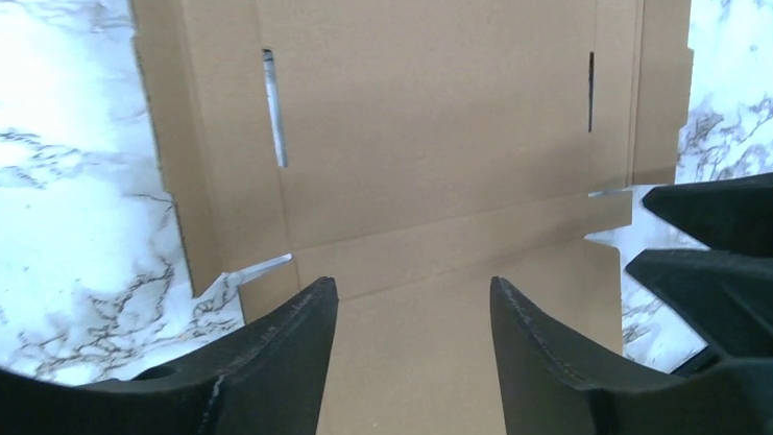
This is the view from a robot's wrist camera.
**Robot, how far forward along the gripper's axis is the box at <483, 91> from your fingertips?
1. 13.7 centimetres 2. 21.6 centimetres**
1.

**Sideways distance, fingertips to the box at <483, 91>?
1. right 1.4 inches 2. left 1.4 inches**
1.

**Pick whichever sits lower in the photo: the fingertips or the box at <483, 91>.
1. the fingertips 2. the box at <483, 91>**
1.

